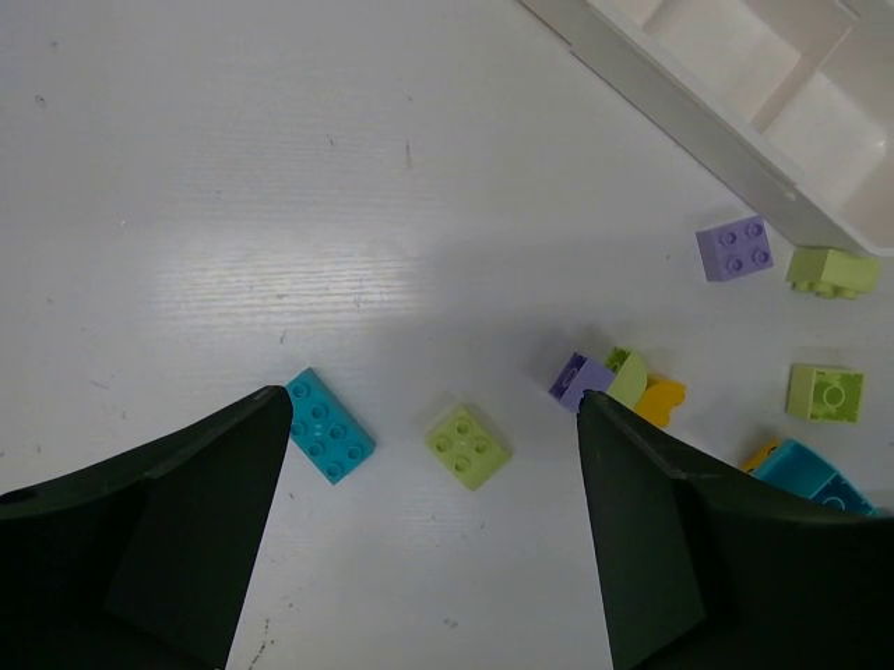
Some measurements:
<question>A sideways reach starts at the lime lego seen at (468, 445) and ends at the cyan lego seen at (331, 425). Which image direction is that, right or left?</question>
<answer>left</answer>
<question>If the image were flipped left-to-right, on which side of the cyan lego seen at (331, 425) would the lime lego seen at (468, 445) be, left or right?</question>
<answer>left</answer>
